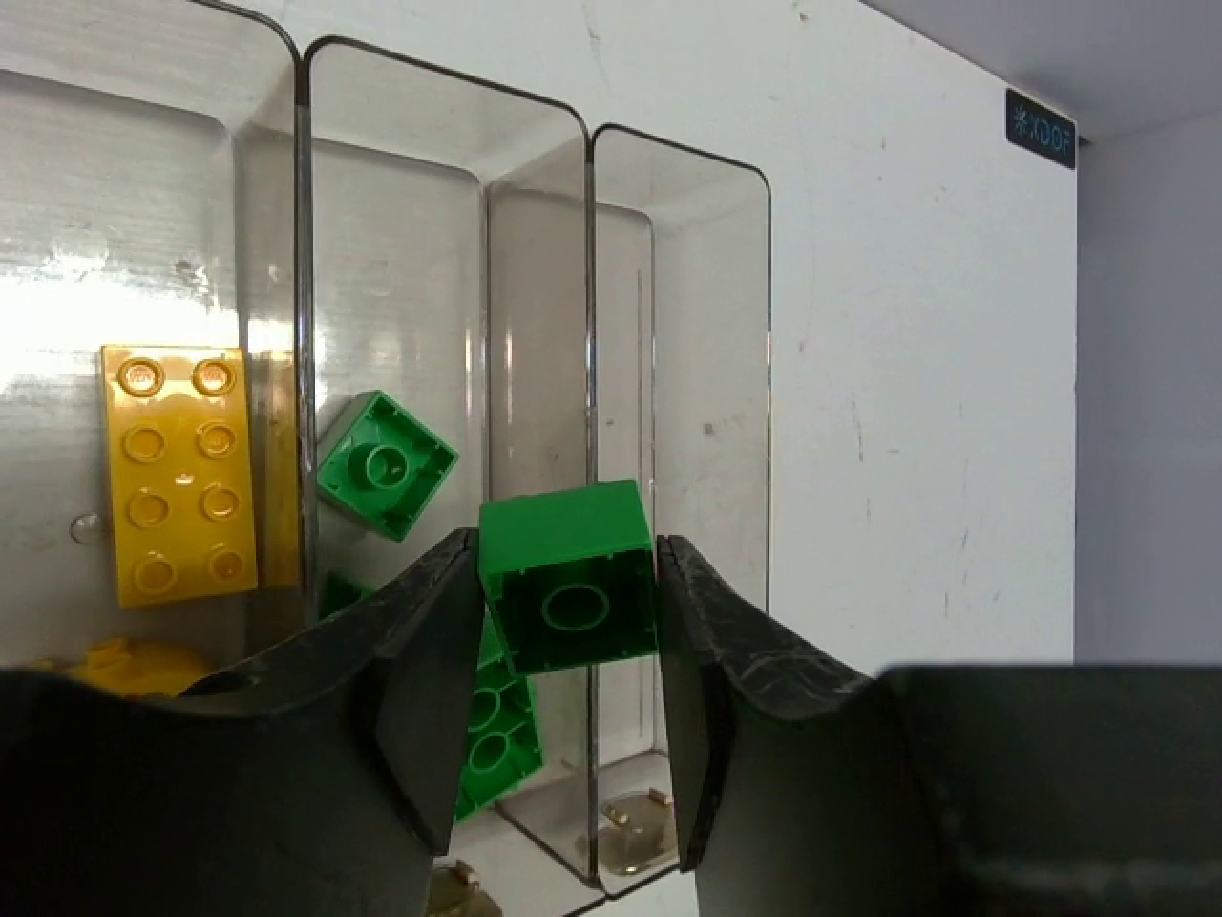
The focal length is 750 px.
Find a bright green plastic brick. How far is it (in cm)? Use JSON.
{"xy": [566, 554], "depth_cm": 13.6}
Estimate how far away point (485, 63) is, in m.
0.256
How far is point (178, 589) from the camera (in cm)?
18.6
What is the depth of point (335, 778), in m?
0.064
